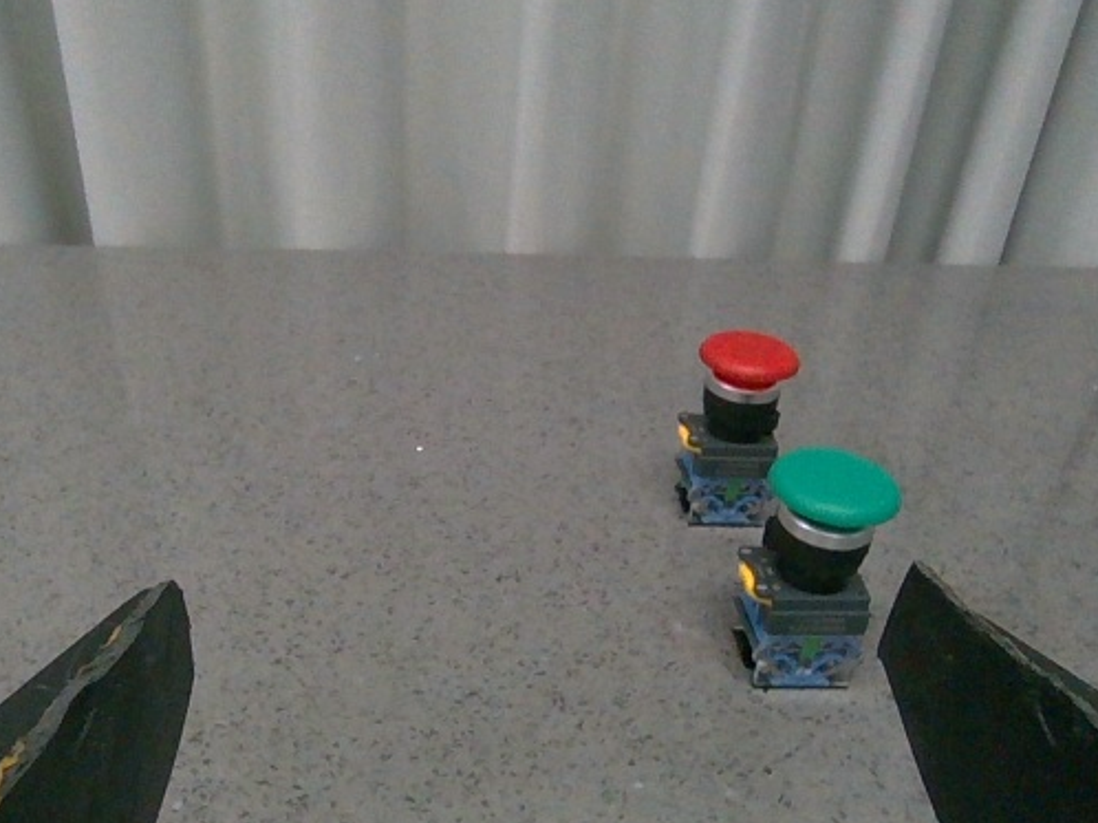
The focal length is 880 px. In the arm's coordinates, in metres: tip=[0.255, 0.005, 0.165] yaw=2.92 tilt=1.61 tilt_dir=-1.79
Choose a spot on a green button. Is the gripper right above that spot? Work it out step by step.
Green button: at (814, 572)
Going straight down, the gripper lands: below the picture
Offset right in the picture ≈ 0.106 m
Offset up in the picture ≈ 0.134 m
Picture right, in the arm's axes = (cos(yaw), sin(yaw)) = (cos(2.92), sin(2.92)) = (-0.976, 0.220)
Picture up, in the arm's axes = (-sin(yaw), cos(yaw)) = (-0.220, -0.976)
Move = offset right × picture right + offset up × picture up = 0.106 × (-0.976, 0.220) + 0.134 × (-0.220, -0.976) = (-0.133, -0.107) m
Goal = tip + move = (0.255, 0.005) + (-0.133, -0.107) = (0.122, -0.102) m
Length of the move = √((-0.133)² + (-0.107)²) = 0.171 m
Lined up (within 0.02 m)? 0.171 ≥ 0.02, so no
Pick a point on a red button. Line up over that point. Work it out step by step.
Red button: at (744, 413)
Going straight down, the gripper lands: below the picture
Offset right in the picture ≈ 0.110 m
Offset up in the picture ≈ 0.223 m
Picture right, in the arm's axes = (cos(yaw), sin(yaw)) = (cos(2.92), sin(2.92)) = (-0.976, 0.220)
Picture up, in the arm's axes = (-sin(yaw), cos(yaw)) = (-0.220, -0.976)
Move = offset right × picture right + offset up × picture up = 0.110 × (-0.976, 0.220) + 0.223 × (-0.220, -0.976) = (-0.156, -0.193) m
Goal = tip + move = (0.255, 0.005) + (-0.156, -0.193) = (0.099, -0.188) m
Length of the move = √((-0.156)² + (-0.193)²) = 0.248 m
Lined up to begin with (within 0.02 m)? 0.248 ≥ 0.02, so no
